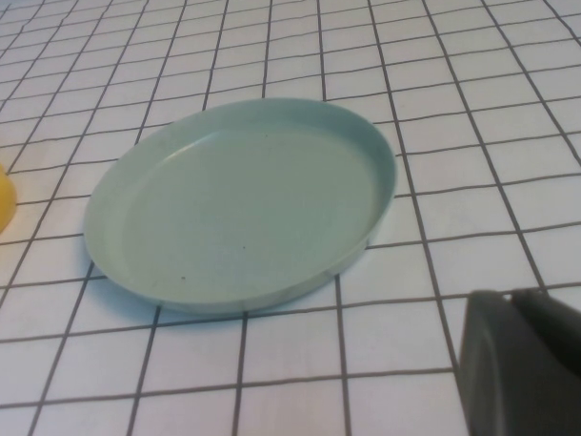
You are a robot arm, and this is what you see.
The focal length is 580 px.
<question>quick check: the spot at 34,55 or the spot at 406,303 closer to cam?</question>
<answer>Closer: the spot at 406,303</answer>
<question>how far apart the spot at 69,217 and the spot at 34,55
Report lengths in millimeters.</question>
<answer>Somewhere around 341mm.</answer>
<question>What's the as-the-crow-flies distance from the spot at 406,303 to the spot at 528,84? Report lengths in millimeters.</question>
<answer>The distance is about 244mm.</answer>
